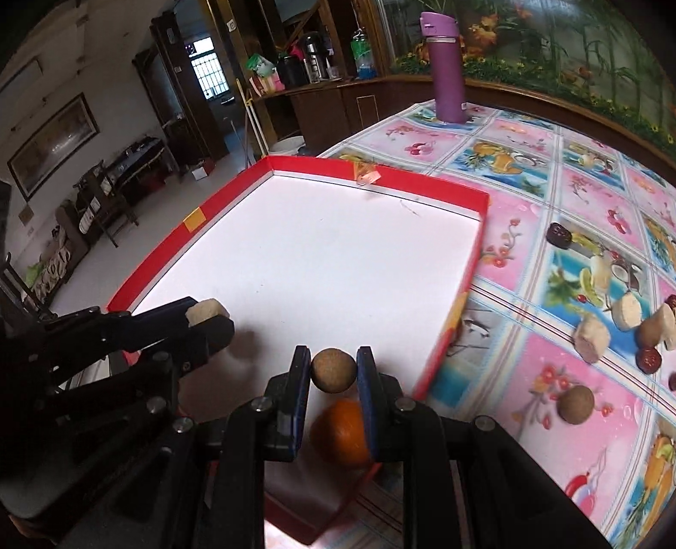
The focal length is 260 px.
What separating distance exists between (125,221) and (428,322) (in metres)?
3.957

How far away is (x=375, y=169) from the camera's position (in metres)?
0.238

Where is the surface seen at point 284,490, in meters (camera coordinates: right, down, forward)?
(-0.027, 0.111, 0.100)

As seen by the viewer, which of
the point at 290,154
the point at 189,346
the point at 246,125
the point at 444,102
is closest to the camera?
the point at 189,346

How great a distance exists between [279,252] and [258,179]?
13.9 centimetres

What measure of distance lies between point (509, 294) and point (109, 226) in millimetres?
4304

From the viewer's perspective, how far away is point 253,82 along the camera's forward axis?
1.463 metres

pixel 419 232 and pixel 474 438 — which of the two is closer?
pixel 474 438

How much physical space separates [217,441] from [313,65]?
1.883m

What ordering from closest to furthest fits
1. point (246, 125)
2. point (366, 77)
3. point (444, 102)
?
point (444, 102), point (366, 77), point (246, 125)

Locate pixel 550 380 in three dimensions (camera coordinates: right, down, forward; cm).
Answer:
(12.6, 6.0, 10.9)

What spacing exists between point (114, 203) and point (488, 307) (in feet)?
12.194

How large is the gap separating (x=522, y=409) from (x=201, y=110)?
12.696 feet

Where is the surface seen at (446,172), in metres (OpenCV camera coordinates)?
(0.126, -0.119, 0.273)

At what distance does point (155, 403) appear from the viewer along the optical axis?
0.204ft

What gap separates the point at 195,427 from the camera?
0.064 m

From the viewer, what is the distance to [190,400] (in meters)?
0.141

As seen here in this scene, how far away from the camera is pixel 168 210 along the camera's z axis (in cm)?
237.5

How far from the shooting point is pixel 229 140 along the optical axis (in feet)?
10.871

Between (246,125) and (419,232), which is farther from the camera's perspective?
(246,125)

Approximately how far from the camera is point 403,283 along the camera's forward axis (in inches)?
6.91

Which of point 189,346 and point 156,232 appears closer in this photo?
point 189,346

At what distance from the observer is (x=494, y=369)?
0.126 m
